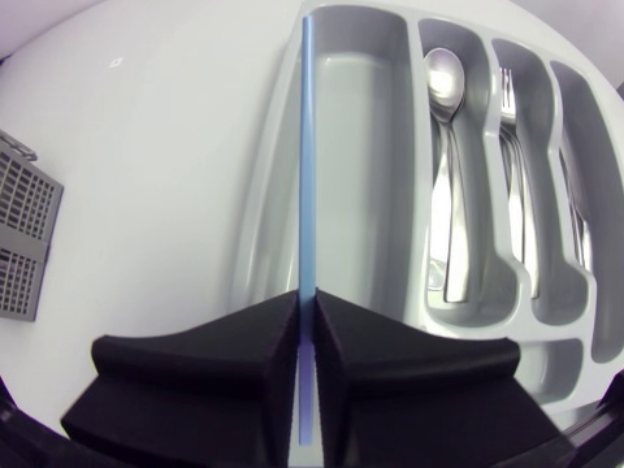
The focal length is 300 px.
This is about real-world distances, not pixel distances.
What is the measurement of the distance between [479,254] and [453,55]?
16.4cm

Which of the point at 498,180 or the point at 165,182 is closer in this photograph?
the point at 498,180

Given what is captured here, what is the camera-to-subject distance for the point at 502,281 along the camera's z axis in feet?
0.47

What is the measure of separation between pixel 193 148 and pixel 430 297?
20.4 centimetres

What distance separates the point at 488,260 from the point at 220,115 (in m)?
0.23

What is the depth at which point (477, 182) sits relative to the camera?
7.18 inches

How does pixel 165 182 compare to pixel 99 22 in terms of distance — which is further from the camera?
pixel 99 22

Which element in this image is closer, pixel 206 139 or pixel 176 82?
pixel 206 139

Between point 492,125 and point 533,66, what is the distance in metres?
0.09

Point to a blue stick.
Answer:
(306, 156)

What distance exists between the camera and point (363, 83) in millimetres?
221

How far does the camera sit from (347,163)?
20.1 cm

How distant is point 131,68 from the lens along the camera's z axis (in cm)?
25.6

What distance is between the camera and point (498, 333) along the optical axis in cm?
12.2

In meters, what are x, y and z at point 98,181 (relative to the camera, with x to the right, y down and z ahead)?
(-0.194, -0.045, 0.214)

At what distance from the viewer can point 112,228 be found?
7.86 inches

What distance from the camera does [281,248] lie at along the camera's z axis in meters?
0.18

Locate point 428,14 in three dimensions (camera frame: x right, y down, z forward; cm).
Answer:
(9.4, -17.3, 17.4)
